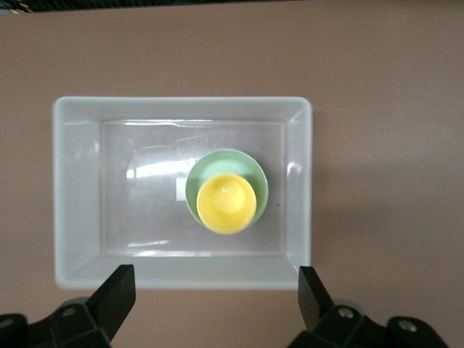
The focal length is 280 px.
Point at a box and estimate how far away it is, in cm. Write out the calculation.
Position in the image: (182, 104)
Opposite edges: (54, 193), (311, 193)
Apparent size = 311 - 54 = 257 px
True size ~ 32.3 cm
Depth = focal length * true size / apparent size = 280 * 32.3 / 257 = 35.2 cm
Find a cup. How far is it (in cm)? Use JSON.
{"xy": [225, 204], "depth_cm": 36.7}
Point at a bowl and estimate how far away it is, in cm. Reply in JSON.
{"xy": [212, 164], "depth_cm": 41.7}
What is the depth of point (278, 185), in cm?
45.1
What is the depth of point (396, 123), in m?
0.449
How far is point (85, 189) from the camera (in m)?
0.410
